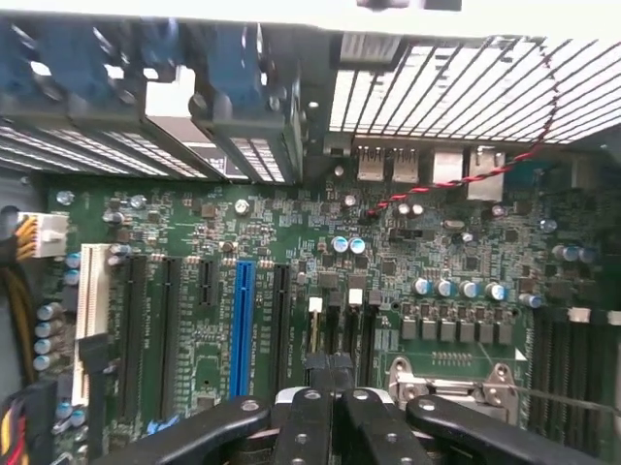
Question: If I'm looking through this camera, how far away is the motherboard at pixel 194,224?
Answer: Roughly 21.4 centimetres.

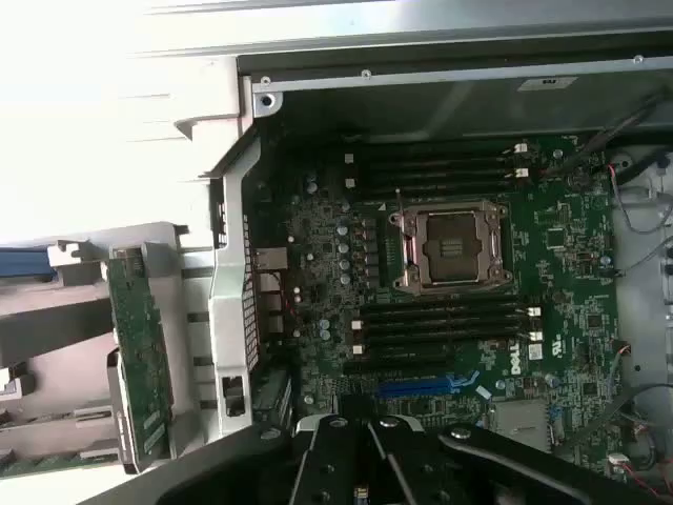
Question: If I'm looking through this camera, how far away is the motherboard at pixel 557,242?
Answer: Roughly 35.6 centimetres.

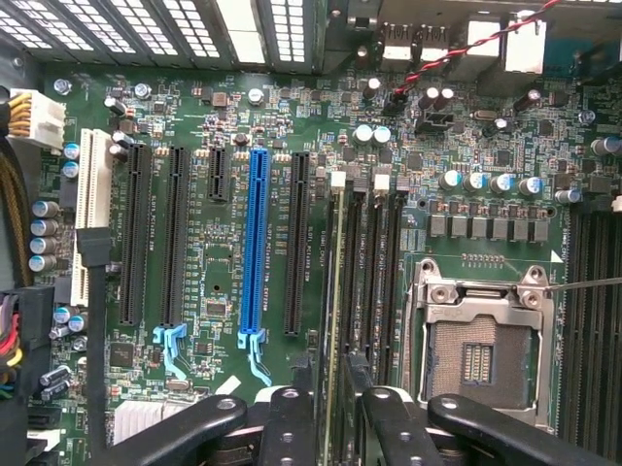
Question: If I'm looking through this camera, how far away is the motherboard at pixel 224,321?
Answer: Roughly 19.6 centimetres.

